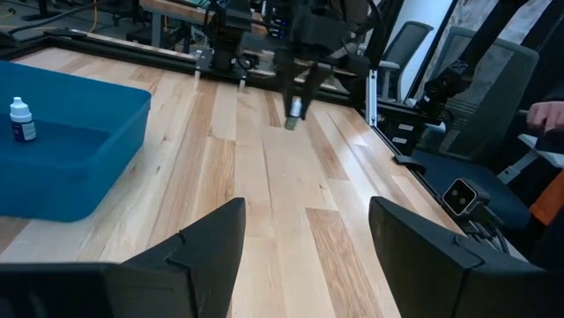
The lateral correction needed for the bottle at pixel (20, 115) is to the left.
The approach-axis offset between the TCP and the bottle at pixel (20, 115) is 21.2cm.
